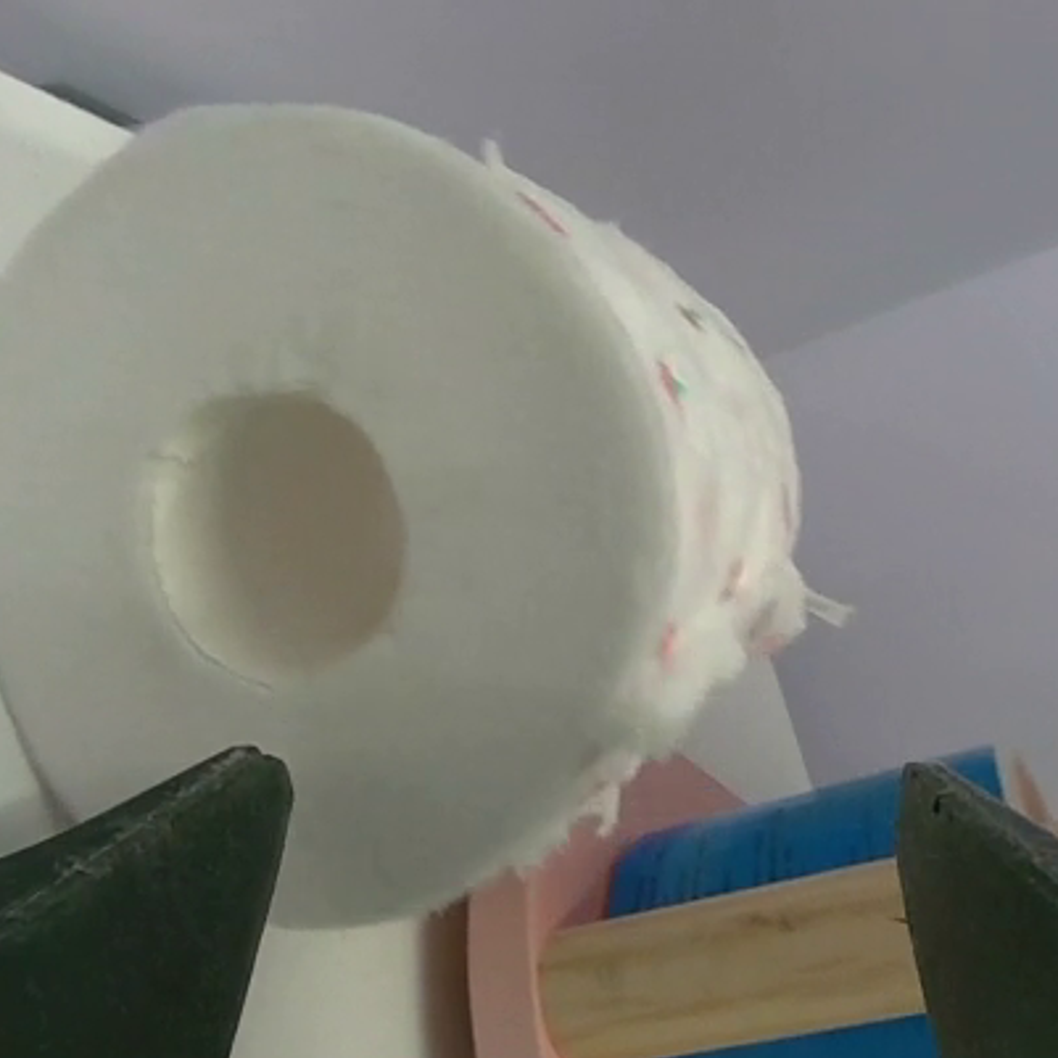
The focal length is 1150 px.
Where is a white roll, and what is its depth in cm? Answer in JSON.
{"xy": [378, 486], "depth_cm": 14.9}
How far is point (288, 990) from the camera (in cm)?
20.8
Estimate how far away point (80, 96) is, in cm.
24.3
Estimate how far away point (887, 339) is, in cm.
71.7
